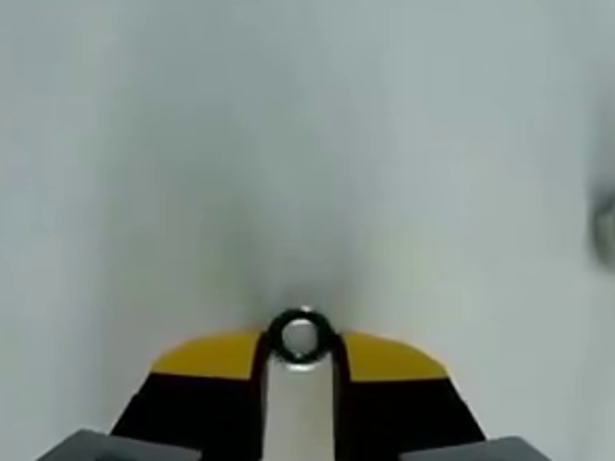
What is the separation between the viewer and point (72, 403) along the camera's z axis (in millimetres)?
126

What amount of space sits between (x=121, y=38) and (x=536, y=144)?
0.147 metres

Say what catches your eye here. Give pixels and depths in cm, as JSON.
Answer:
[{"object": "washer", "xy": [302, 335], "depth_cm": 13.0}]

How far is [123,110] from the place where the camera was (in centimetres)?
13.1

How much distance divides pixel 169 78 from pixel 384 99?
0.228 feet

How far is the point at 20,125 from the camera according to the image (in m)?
0.129

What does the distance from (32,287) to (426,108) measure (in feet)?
0.465

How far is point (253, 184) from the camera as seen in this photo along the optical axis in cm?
13.2

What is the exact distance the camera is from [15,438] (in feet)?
0.408

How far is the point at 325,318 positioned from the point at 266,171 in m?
0.047

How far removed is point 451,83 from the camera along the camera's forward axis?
137 millimetres

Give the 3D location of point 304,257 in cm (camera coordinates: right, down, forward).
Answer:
(-0.1, 0.8, 13.2)

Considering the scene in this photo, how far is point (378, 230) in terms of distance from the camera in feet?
0.438

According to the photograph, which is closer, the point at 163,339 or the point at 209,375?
the point at 209,375

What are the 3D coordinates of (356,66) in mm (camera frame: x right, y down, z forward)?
(16, -52, 135)

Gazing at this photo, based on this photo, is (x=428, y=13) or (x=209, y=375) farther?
(x=428, y=13)

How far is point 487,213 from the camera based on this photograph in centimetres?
13.6
